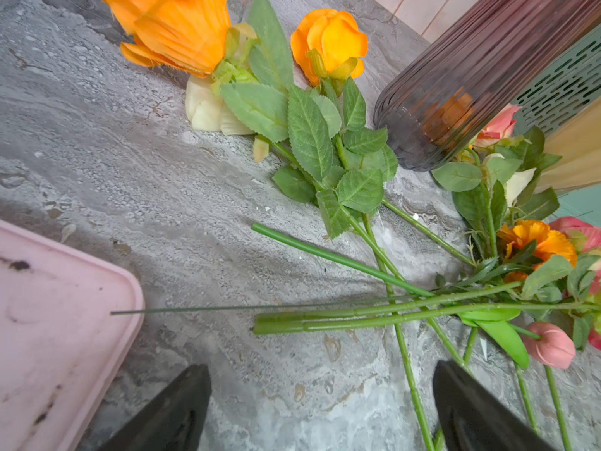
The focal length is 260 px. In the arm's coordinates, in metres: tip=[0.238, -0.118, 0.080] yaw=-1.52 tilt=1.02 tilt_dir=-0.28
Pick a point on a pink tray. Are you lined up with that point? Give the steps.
Pink tray: pixel (42, 345)
Spot straight below the gripper: (264, 368)
Offset right in the image: about -0.091 m
Offset up in the image: about 0.008 m
Image right, in the arm's axes = (cos(yaw), sin(yaw)) = (cos(-1.52), sin(-1.52)) = (0.051, -0.999)
Image up, in the arm's axes = (-sin(yaw), cos(yaw)) = (0.999, 0.051)
Move = offset right * image right + offset up * image up = -0.091 * (0.051, -0.999) + 0.008 * (0.999, 0.051) = (0.003, 0.091) m
Target = tip + move = (0.238, -0.118) + (0.003, 0.091) = (0.241, -0.027) m
Distance to move = sqrt(0.003^2 + 0.091^2) = 0.091 m
Lined up (within 0.02 m)? 0.091 >= 0.02, so no
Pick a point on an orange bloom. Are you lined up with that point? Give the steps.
Orange bloom: pixel (553, 243)
Spot straight below the gripper: (264, 368)
Offset right in the image: about 0.262 m
Offset up in the image: about 0.101 m
Image right, in the arm's axes = (cos(yaw), sin(yaw)) = (cos(-1.52), sin(-1.52)) = (0.051, -0.999)
Image up, in the arm's axes = (-sin(yaw), cos(yaw)) = (0.999, 0.051)
Move = offset right * image right + offset up * image up = 0.262 * (0.051, -0.999) + 0.101 * (0.999, 0.051) = (0.114, -0.257) m
Target = tip + move = (0.238, -0.118) + (0.114, -0.257) = (0.352, -0.375) m
Distance to move = sqrt(0.114^2 + (-0.257)^2) = 0.281 m
Lined up (within 0.02 m)? 0.281 >= 0.02, so no
